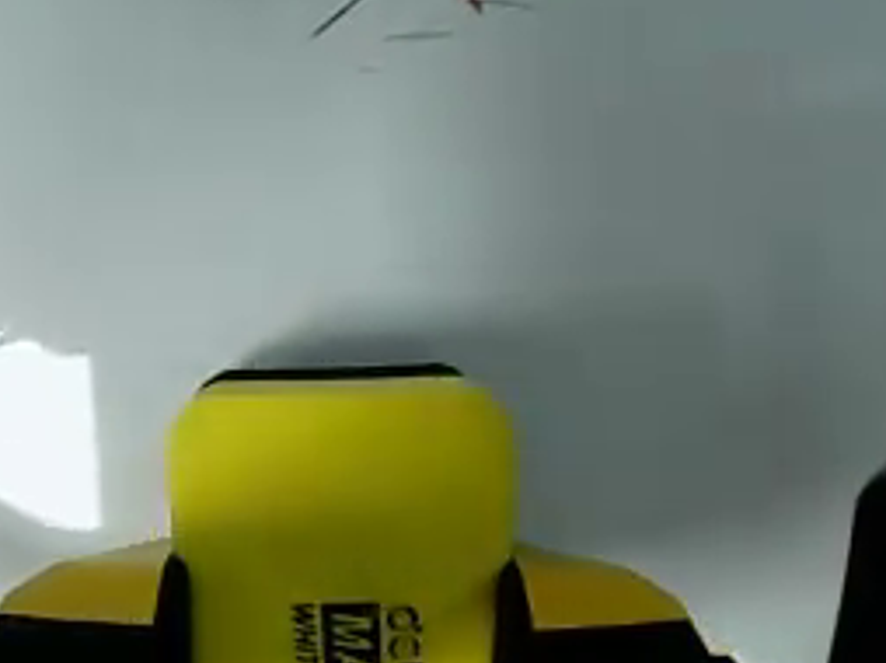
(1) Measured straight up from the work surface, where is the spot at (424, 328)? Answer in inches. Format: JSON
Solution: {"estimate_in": 0.0}
